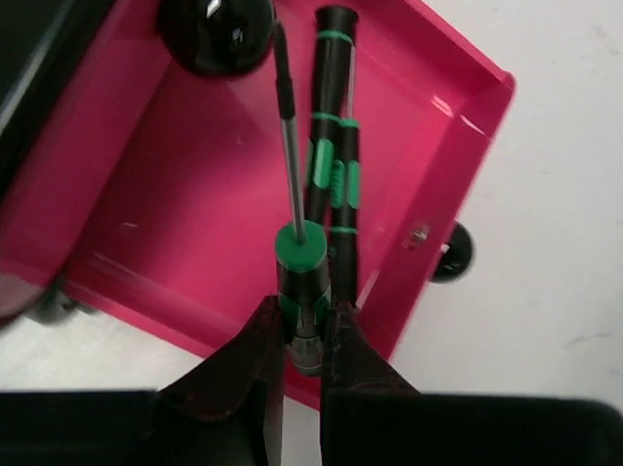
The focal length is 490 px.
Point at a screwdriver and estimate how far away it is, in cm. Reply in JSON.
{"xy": [335, 19], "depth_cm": 21.2}
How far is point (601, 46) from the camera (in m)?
0.335
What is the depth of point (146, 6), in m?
0.114
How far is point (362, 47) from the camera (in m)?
0.229
